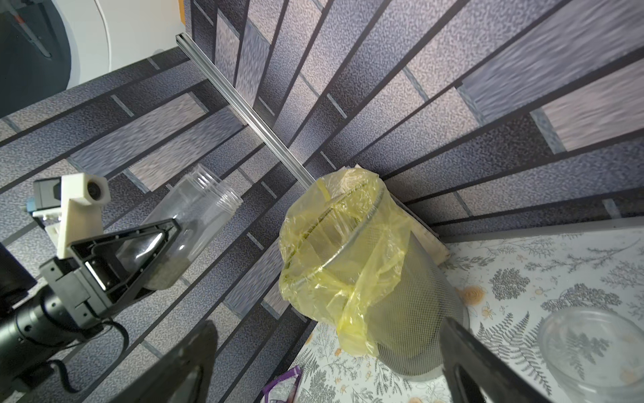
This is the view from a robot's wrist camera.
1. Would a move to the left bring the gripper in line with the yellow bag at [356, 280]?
no
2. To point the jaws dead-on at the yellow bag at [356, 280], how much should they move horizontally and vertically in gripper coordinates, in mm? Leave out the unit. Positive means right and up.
[40, -130]
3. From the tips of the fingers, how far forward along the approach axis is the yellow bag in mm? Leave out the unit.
162
